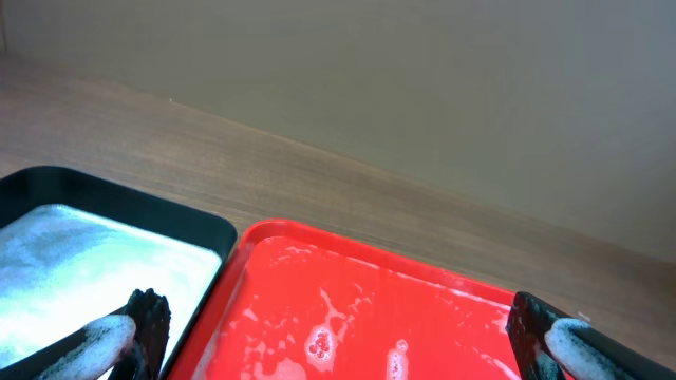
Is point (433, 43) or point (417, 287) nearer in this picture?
point (417, 287)

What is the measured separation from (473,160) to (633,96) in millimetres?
268

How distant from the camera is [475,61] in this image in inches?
21.17

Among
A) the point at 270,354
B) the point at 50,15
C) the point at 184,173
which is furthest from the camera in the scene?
the point at 50,15

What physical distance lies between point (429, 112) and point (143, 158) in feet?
1.430

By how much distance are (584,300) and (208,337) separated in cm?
50.3

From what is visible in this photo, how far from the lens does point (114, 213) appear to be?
31.2 centimetres

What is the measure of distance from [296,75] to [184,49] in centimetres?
18.0

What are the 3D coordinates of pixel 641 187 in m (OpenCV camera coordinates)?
(0.576, -0.007, 0.644)

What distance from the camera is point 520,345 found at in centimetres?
8.7

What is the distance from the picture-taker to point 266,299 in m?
0.302

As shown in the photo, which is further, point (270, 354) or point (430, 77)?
point (430, 77)

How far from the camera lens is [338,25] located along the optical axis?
1.696ft

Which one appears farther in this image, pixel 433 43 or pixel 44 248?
pixel 433 43

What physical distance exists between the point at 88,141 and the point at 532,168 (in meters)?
0.696

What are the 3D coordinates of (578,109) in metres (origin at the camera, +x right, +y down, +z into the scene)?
(0.404, -0.137, 0.571)

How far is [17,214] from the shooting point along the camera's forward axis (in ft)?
0.928

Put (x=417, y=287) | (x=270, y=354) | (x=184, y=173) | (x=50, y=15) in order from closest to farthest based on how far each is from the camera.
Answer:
(x=270, y=354)
(x=417, y=287)
(x=184, y=173)
(x=50, y=15)

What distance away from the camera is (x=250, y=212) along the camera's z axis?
400mm

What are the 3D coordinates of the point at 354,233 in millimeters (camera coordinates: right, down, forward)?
(20, 54, 430)

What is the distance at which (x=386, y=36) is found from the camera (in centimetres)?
52.3

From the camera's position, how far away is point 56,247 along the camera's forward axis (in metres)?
0.275

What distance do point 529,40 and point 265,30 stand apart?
0.404 m
